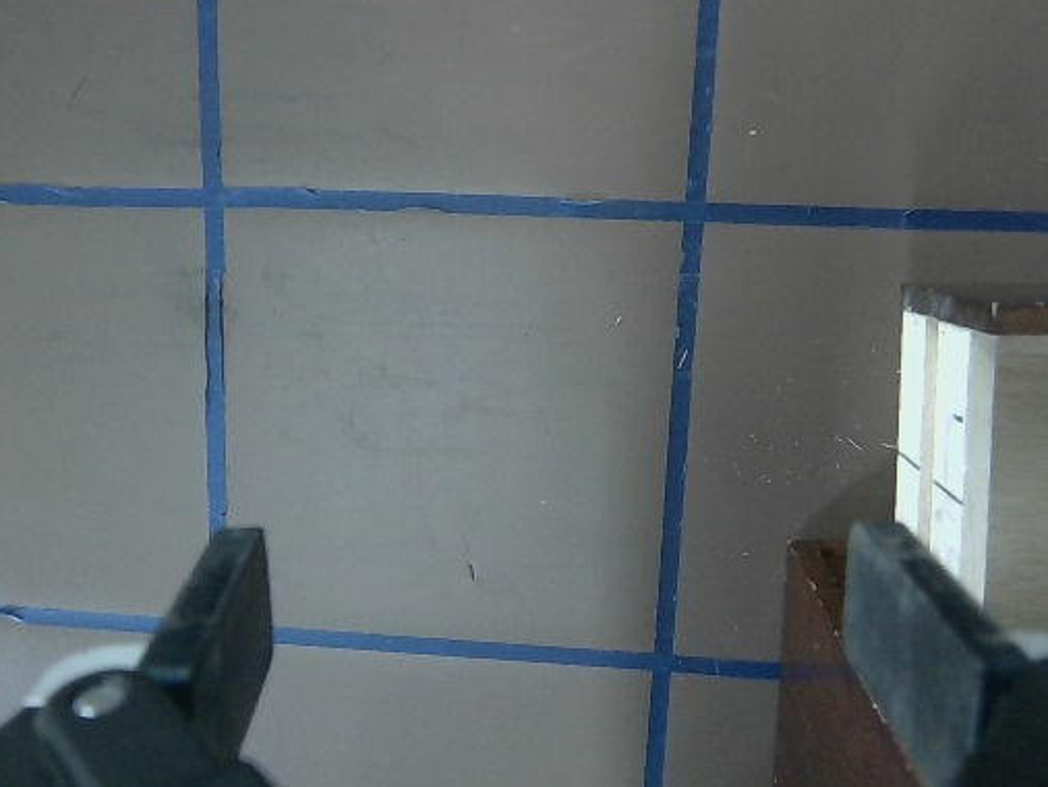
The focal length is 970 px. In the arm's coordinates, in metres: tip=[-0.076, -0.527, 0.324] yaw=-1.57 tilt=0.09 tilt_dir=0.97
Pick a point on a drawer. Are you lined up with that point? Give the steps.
Drawer: pixel (1032, 427)
Where the gripper would land: (573, 275)
Offset right in the picture ≈ 0.166 m
Offset up in the picture ≈ -0.040 m
Picture right, in the arm's axes = (cos(yaw), sin(yaw)) = (cos(-1.57), sin(-1.57)) = (0.001, -1.000)
Picture up, in the arm's axes = (-sin(yaw), cos(yaw)) = (1.000, 0.001)
Move = offset right × picture right + offset up × picture up = 0.166 × (0.001, -1.000) + (-0.040) × (1.000, 0.001) = (-0.040, -0.166) m
Goal = tip + move = (-0.076, -0.527) + (-0.040, -0.166) = (-0.116, -0.693) m
Length of the move = √((-0.040)² + (-0.166)²) = 0.171 m
Lined up (within 0.02 m)? 0.171 ≥ 0.02, so no
